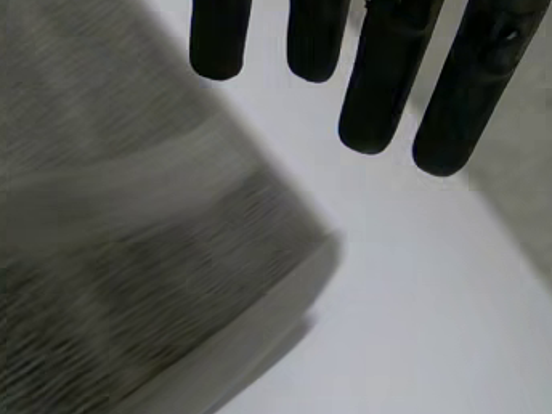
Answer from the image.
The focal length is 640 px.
In camera coordinates, the spot at pixel x=231, y=223 has a depth of 0.360 metres.
From where the picture was taken, the spot at pixel x=63, y=252 is about 0.266 metres away.
Of the spot at pixel x=530, y=361 and the spot at pixel x=227, y=384, the camera is farther from the spot at pixel x=530, y=361.
In camera coordinates, the spot at pixel x=344, y=90 has a depth of 0.569 metres.
The camera sees the spot at pixel x=156, y=158 at a depth of 0.344 metres.
Going straight from the spot at pixel x=156, y=158 to the spot at pixel x=231, y=223 covers 0.056 metres.
